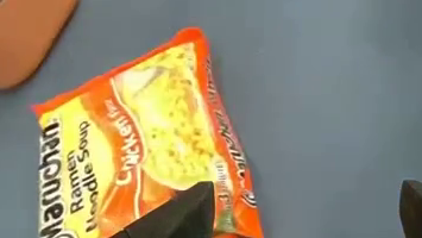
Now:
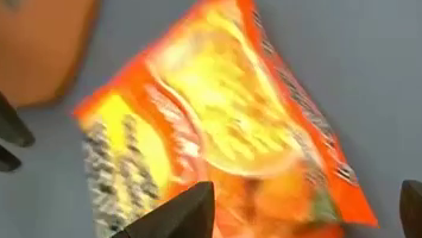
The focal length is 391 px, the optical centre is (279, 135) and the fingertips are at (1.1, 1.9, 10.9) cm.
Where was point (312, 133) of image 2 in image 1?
[229, 164]
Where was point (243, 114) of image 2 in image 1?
[181, 141]
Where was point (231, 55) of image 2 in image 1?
[181, 92]
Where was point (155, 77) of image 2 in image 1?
[115, 96]
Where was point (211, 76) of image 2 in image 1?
[162, 105]
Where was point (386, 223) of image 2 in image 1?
out of view
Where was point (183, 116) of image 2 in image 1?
[132, 132]
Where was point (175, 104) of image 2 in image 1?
[128, 121]
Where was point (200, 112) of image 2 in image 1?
[147, 132]
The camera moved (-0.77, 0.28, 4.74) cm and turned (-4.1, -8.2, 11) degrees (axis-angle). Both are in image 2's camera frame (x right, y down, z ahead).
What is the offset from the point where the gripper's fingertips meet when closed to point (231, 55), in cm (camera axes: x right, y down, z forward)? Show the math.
Same point in image 1: (181, 92)
Lens distortion: small
Without the rotation = (181, 92) rotated by (4.1, 8.2, -11) degrees = (229, 79)
Parallax in y = 79 - 55 = 24 px
Pixels from centre = 79 - 135 = -56 px
Depth = (focal length · move down - pixels from centre · move ahead) / parallax = (391 · 0.28 - (-56) · 4.74) / 24 = (109.48 - (-265.44)) / 24 = 374.92 / 24 = 15.6 cm
Right of the camera = (x - centre x) · depth / focal length = (231 - 279) · 15.6 / 391 = -1.9 cm
Down from the camera = (y - centre y) · depth / focal length = (55 - 135) · 15.6 / 391 = -3.2 cm
From the fingertips = (right, down, depth) - fingertips = (-1.9, -3.2, 15.6) - (1.1, 1.9, 10.9) = (-3.0, -5.1, 4.7) cm
Is that point where the fingertips would close? no
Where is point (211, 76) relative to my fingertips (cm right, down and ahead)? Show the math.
Same point in image 1: (162, 105)
Lens distortion: small
Without the rotation = (162, 105) rotated by (4.1, 8.2, -11) degrees = (214, 95)
Parallax in y = 95 - 76 = 19 px
Pixels from centre = 95 - 135 = -40 px
Depth = (focal length · move down - pixels from centre · move ahead) / parallax = (391 · 0.28 - (-40) · 4.74) / 19 = (109.48 - (-189.6)) / 19 = 299.08 / 19 = 15.7 cm
Right of the camera = (x - centre x) · depth / focal length = (211 - 279) · 15.7 / 391 = -2.7 cm
Down from the camera = (y - centre y) · depth / focal length = (76 - 135) · 15.7 / 391 = -2.4 cm
From the fingertips = (right, down, depth) - fingertips = (-2.7, -2.4, 15.7) - (1.1, 1.9, 10.9) = (-3.8, -4.3, 4.8) cm
Is that point where the fingertips would close? no
